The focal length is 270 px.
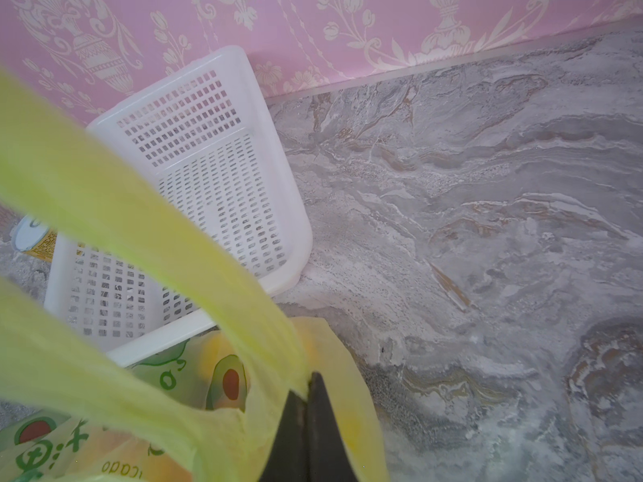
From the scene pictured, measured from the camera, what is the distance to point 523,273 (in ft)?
0.869

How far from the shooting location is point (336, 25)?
0.386 meters

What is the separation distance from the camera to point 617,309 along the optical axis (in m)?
0.239

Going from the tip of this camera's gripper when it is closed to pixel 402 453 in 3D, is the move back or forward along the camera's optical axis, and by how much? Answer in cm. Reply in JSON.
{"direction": "forward", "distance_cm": 13.5}

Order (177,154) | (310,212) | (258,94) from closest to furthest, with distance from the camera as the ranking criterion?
1. (258,94)
2. (310,212)
3. (177,154)

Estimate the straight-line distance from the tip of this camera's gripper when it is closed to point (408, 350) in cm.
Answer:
19.1

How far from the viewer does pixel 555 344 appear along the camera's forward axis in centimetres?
23.8

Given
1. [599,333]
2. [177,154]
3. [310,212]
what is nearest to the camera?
[599,333]

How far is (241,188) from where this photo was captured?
15.37 inches

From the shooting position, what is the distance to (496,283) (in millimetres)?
266

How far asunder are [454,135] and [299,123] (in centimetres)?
22.0

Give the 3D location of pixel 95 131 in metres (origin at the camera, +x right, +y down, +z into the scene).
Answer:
(-0.334, -0.151, 0.373)

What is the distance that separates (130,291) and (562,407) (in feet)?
1.421

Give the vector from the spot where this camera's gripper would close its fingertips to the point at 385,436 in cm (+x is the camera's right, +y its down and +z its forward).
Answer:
(6.0, 10.6, 14.2)

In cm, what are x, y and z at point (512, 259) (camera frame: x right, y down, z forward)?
(18.1, 1.6, 27.2)

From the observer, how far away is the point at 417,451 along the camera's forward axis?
22.9 centimetres

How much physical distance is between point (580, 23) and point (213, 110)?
522 millimetres

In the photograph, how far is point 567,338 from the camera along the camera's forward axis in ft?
0.781

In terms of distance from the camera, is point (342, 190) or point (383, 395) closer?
point (383, 395)

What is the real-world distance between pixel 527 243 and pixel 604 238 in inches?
2.31

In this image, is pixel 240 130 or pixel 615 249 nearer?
pixel 615 249

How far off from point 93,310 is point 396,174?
14.50 inches

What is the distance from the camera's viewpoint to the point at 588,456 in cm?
20.8

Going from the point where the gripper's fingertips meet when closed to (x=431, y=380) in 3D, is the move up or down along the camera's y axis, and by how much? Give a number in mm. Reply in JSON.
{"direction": "down", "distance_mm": 65}

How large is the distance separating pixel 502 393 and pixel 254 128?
0.441 meters

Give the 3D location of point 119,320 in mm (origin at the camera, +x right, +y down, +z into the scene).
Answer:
(-225, 82, 289)
